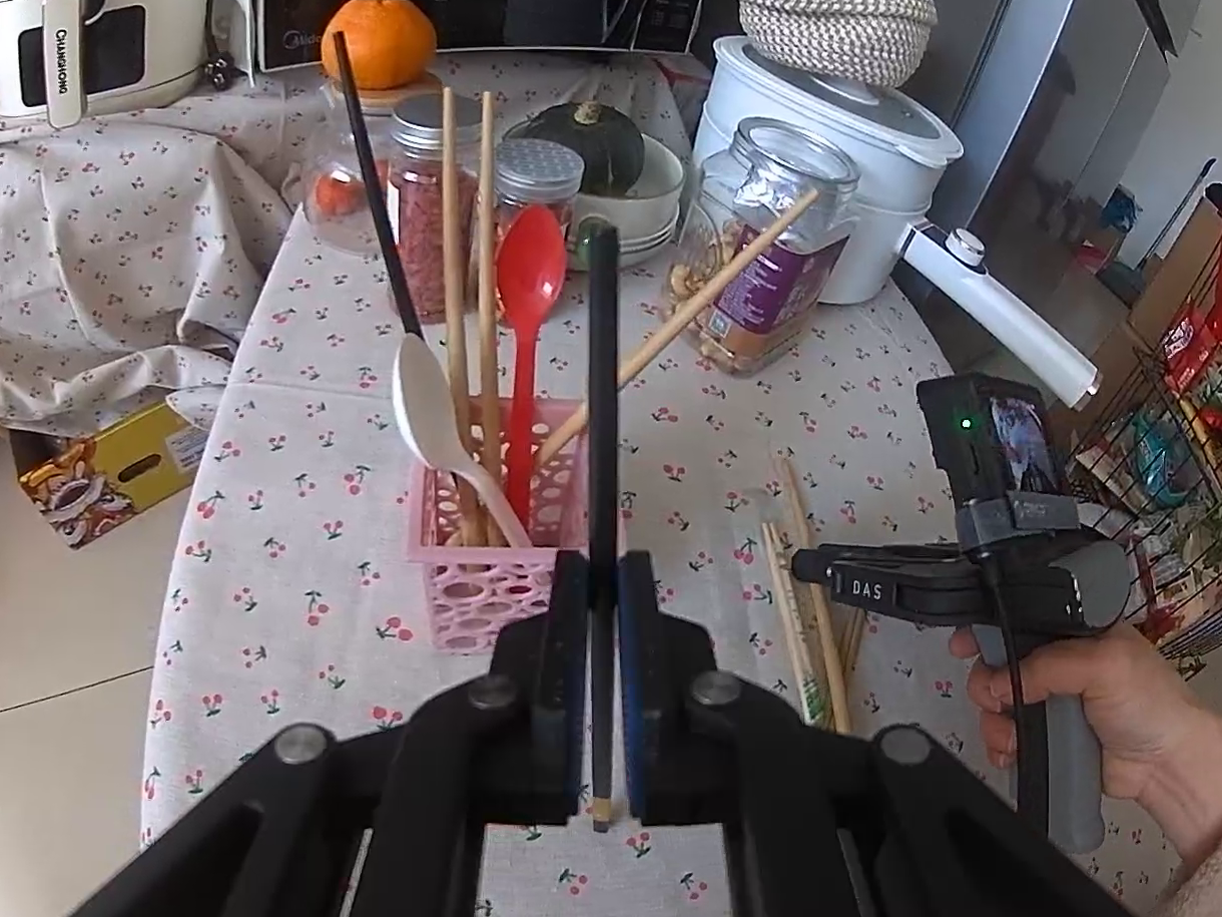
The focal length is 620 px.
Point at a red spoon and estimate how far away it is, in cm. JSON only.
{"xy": [529, 268], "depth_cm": 22.9}
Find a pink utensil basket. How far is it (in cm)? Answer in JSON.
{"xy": [479, 589], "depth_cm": 22.3}
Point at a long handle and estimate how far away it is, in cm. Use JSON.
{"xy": [652, 349], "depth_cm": 22.9}
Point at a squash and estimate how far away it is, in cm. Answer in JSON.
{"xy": [596, 132], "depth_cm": 43.5}
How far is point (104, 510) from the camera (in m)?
0.515
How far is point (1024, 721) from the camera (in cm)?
18.0
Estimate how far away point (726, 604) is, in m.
0.314
